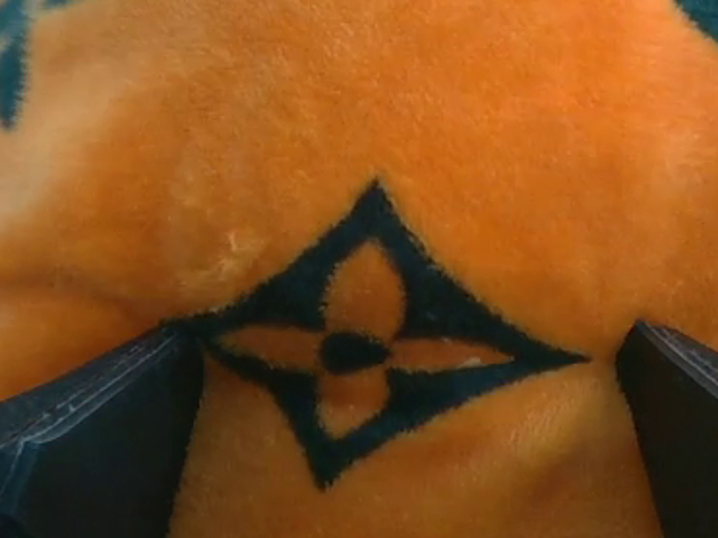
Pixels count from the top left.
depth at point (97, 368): 11.7 cm
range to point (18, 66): 13.9 cm
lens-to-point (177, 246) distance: 12.7 cm
